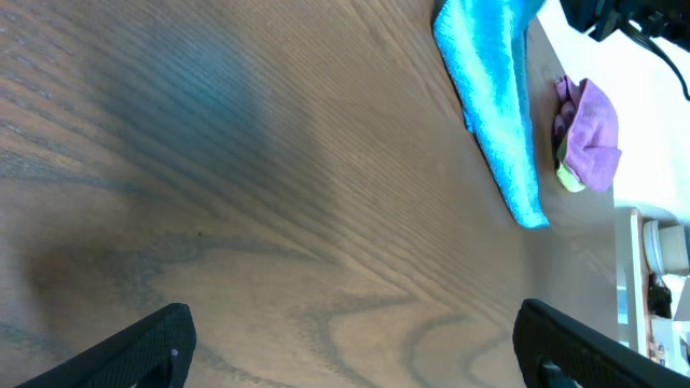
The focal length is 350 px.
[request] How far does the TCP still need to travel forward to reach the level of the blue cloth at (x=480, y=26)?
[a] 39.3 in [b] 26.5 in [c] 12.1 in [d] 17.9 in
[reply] [c]
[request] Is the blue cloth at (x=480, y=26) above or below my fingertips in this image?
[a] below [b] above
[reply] [b]
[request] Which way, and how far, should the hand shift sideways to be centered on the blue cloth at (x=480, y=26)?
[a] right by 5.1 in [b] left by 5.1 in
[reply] [a]
